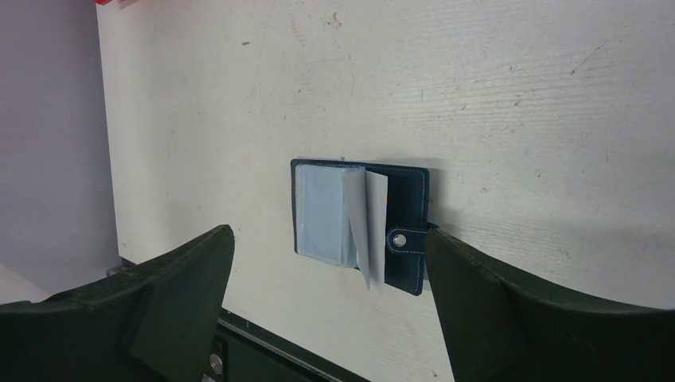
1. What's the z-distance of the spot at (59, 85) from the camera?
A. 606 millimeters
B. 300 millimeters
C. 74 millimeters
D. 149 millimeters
A
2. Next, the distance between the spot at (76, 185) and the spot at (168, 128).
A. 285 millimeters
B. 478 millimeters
A
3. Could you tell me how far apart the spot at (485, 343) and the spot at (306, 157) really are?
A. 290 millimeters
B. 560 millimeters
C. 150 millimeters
A
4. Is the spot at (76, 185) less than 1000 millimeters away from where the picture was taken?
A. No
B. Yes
B
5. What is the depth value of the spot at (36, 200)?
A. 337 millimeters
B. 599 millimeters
B
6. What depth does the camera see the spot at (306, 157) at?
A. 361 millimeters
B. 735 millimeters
A
